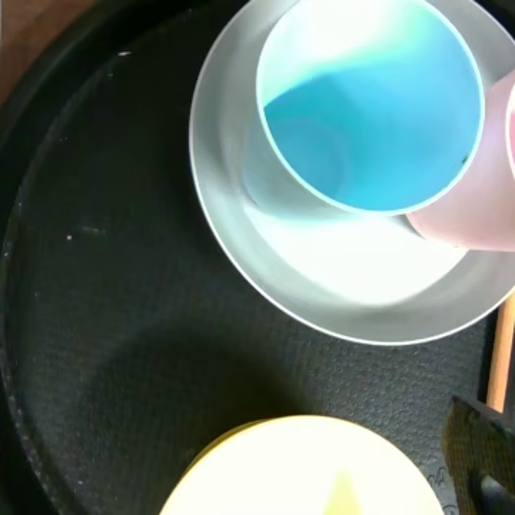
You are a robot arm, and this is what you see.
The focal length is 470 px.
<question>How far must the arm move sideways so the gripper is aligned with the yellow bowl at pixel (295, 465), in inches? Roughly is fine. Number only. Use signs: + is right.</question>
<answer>+1</answer>
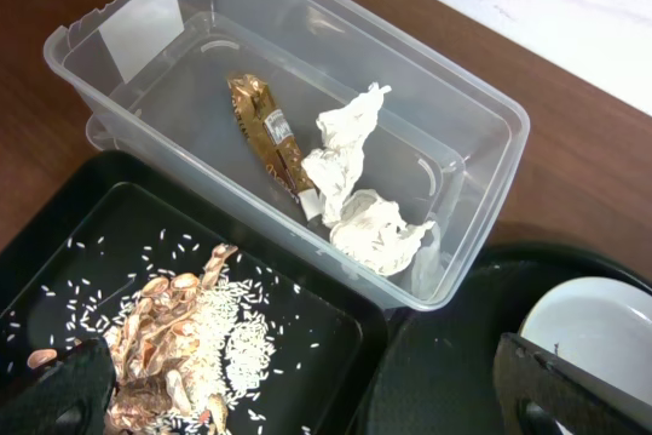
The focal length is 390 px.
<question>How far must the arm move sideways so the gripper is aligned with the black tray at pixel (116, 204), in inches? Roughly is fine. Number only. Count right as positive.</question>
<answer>-6</answer>
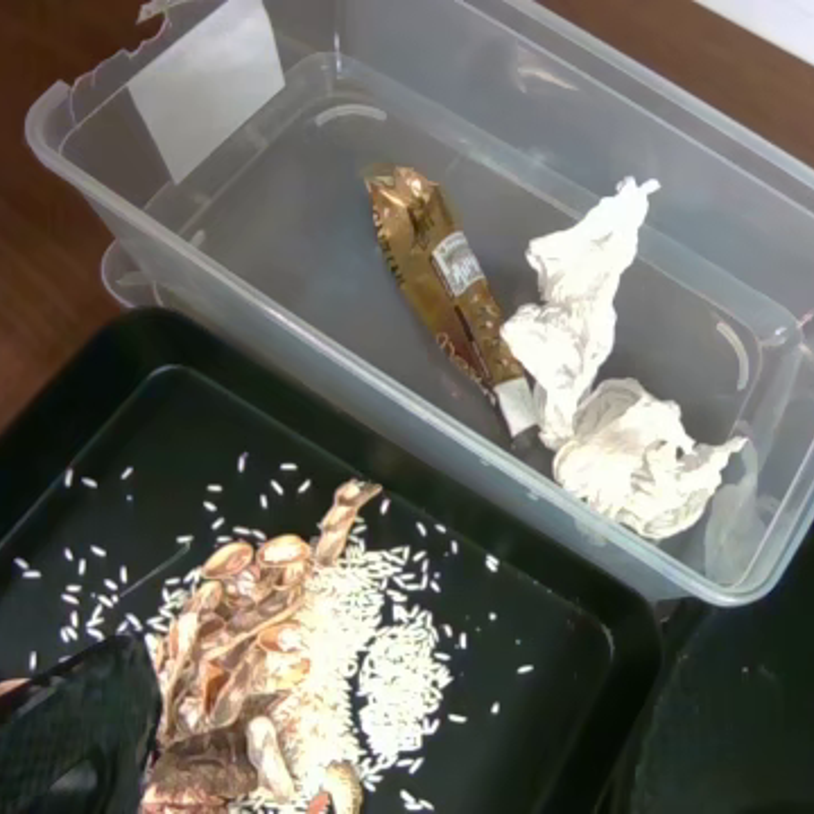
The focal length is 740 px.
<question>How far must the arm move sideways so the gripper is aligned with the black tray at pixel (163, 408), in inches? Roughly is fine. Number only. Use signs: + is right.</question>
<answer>-6</answer>
